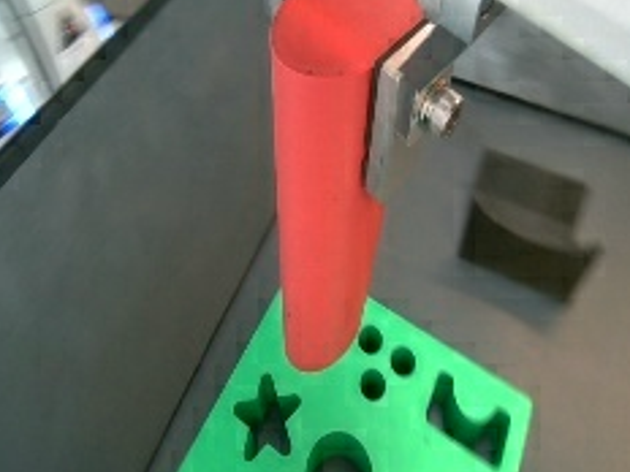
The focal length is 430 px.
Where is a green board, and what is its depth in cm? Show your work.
Location: (433, 443)
Edges: (205, 427), (528, 427)
Span in pixels = 528 − 205 = 323 px
Real span ≈ 26.3 cm
Depth = focal length × real span / span in pixels = 430 × 26.3 / 323 = 35.0 cm
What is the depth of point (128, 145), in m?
0.405
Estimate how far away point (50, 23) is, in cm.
50.9
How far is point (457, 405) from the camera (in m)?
0.353
